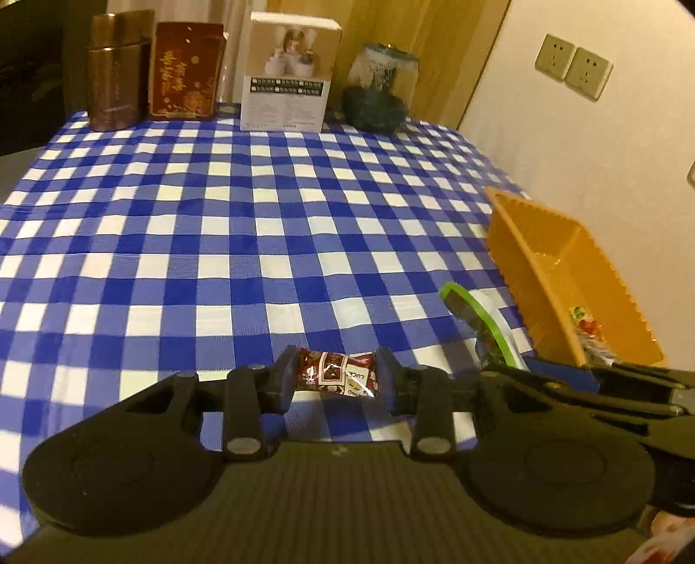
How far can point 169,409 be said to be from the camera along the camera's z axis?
67 millimetres

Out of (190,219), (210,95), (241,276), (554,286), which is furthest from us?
(210,95)

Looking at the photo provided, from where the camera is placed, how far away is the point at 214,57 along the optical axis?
0.38 metres

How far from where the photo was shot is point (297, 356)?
0.14 m

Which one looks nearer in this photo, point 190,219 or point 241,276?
point 241,276

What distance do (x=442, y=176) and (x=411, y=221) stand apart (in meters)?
0.17

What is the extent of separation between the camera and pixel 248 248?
28.7 centimetres

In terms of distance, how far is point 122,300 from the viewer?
21.1cm

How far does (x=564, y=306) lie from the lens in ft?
1.11

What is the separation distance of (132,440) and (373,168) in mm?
450

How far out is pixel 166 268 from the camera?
245 millimetres

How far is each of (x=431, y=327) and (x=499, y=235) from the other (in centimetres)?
15.5

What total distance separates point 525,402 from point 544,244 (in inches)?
16.36

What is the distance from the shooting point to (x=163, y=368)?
0.19 meters

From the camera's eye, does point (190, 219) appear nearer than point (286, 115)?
Yes

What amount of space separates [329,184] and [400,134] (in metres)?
0.28

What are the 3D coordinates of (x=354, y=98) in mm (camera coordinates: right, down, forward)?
(29, -306, 508)

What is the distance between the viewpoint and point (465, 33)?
1.704 ft

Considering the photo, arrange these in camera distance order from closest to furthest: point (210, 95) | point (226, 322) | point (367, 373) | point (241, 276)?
1. point (367, 373)
2. point (226, 322)
3. point (241, 276)
4. point (210, 95)

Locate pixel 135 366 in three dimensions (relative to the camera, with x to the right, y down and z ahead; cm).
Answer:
(-13.7, 6.3, 18.2)

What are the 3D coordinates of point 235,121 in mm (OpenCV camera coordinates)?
(-168, -249, 472)

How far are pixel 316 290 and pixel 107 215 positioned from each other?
8.98 inches

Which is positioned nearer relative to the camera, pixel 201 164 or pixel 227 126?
pixel 201 164
